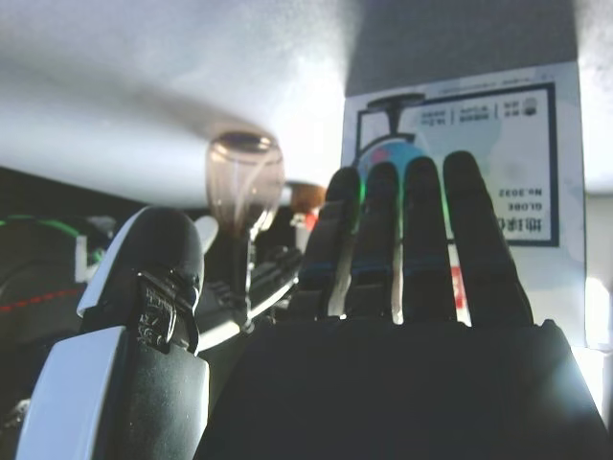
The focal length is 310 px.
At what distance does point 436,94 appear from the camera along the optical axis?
0.679ft

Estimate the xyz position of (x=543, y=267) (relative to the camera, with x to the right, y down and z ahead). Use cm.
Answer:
(11.6, 1.5, 16.3)

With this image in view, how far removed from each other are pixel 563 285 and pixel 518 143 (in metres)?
0.083

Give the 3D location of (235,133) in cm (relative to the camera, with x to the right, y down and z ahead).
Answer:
(-9.5, -11.1, 33.0)

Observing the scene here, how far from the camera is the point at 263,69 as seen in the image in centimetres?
22.4

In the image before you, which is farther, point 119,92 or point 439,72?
point 119,92

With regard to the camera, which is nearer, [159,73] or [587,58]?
[587,58]

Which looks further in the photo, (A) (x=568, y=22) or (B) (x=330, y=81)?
(B) (x=330, y=81)

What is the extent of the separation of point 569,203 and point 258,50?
8.22 inches

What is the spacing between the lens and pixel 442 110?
0.203 meters

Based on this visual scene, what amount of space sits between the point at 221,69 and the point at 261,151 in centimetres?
10.1

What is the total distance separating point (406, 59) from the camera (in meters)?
0.195

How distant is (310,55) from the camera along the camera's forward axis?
0.204 metres

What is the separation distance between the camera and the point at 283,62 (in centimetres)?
21.5

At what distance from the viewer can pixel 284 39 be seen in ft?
0.637

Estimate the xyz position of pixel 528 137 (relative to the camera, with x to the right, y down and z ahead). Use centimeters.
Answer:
(11.7, -5.8, 17.7)

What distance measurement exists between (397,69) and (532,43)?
75mm

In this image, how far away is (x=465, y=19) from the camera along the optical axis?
0.527ft

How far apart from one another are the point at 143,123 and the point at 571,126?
0.383m

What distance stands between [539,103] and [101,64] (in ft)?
1.039

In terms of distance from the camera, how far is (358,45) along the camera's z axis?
0.190 meters
